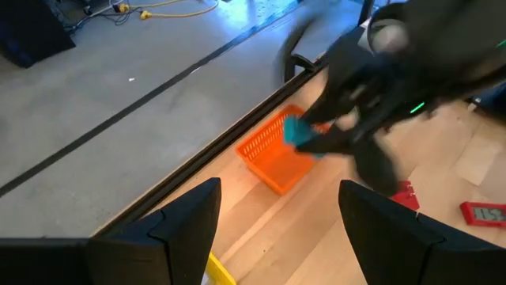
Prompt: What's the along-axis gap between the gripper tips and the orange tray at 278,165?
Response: It's 34.0 cm.

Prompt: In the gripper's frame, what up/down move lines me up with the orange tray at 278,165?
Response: The gripper should go 14.4 cm down.

